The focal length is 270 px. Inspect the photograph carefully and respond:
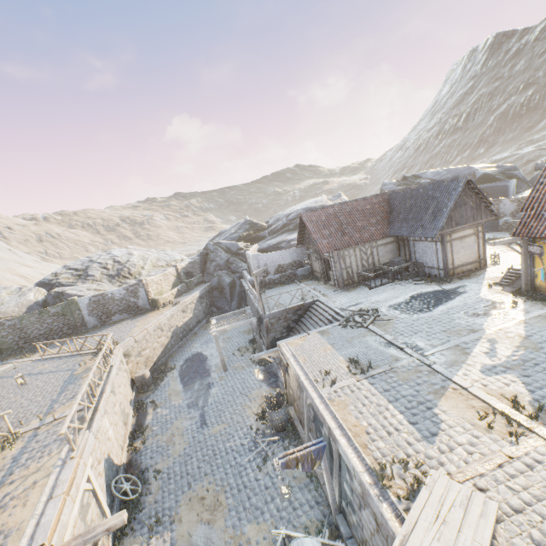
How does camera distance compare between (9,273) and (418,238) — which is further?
(9,273)

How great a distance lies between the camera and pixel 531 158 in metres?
44.2

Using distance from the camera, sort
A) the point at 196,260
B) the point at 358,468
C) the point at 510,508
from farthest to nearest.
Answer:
the point at 196,260, the point at 358,468, the point at 510,508

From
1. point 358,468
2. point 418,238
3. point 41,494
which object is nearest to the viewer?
point 358,468

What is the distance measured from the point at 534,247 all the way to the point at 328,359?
10.1 m

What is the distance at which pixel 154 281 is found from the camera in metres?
28.4

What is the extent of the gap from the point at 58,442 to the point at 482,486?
13463 millimetres

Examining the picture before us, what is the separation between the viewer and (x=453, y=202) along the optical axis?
15.8m

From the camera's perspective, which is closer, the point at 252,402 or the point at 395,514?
the point at 395,514

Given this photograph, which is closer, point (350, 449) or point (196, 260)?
point (350, 449)

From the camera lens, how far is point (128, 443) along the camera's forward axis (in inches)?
554

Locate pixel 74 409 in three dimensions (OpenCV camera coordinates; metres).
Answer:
(-7.37, 5.09, 10.14)

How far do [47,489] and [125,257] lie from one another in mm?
32040

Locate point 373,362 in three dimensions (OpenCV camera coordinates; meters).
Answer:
(3.94, 3.51, 10.74)

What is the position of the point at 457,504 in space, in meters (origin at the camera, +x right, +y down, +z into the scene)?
(3.64, 4.56, 5.38)

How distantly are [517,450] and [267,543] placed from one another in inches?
297

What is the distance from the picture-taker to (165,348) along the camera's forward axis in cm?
2311

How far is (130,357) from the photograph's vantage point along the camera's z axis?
1948 cm

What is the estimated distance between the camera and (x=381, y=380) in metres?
9.58

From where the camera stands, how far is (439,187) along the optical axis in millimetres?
17344

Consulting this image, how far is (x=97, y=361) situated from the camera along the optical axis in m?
14.1

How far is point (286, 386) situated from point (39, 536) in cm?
1001

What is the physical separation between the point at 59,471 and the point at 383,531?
32.2 feet
